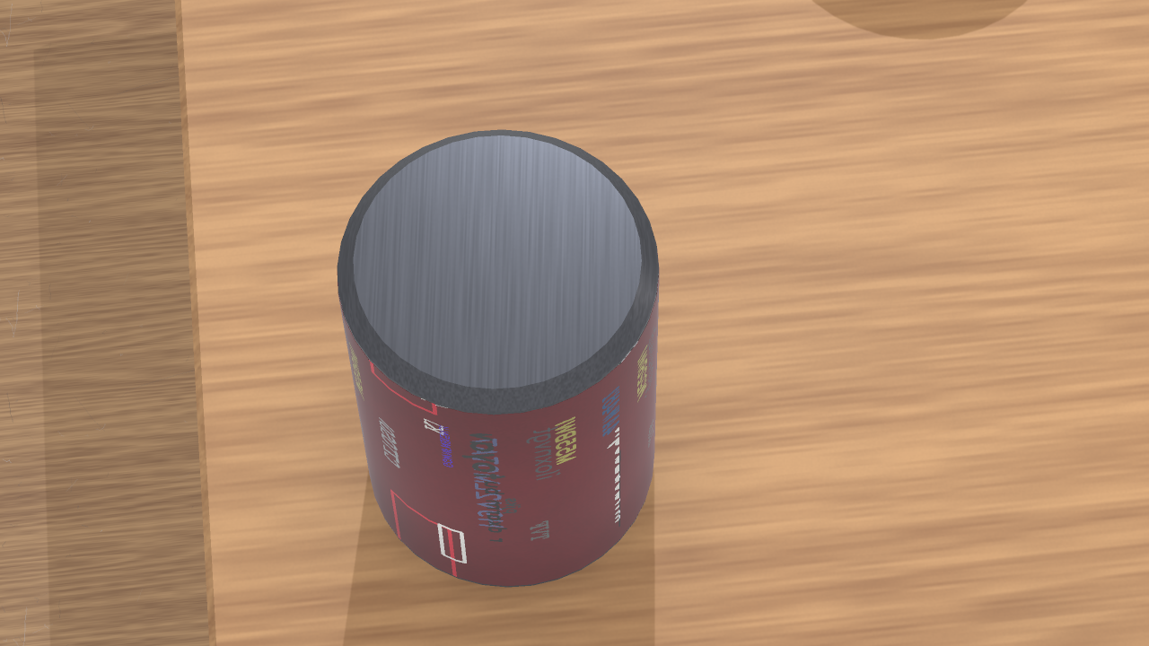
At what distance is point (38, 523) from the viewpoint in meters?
1.617

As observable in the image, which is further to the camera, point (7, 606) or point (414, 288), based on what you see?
point (7, 606)

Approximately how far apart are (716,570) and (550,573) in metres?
0.044

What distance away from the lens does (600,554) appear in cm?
77.3

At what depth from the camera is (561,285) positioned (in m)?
0.692

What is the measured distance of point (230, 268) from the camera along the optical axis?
2.690 feet

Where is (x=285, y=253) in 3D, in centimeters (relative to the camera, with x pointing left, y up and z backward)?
(7.8, 1.9, -82.2)

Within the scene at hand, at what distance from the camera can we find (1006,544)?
2.559 ft

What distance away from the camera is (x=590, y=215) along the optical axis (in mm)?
700

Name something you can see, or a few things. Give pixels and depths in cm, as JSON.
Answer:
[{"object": "can", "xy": [504, 353], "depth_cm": 68.4}]

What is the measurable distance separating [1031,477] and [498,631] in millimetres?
144

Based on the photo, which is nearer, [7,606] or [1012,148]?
[1012,148]

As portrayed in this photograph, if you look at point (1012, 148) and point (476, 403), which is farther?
point (1012, 148)

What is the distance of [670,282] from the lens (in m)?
0.816

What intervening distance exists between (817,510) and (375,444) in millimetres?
122

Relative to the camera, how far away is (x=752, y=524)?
0.784m

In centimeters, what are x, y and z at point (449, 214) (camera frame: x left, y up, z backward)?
(2.9, 2.5, -70.0)
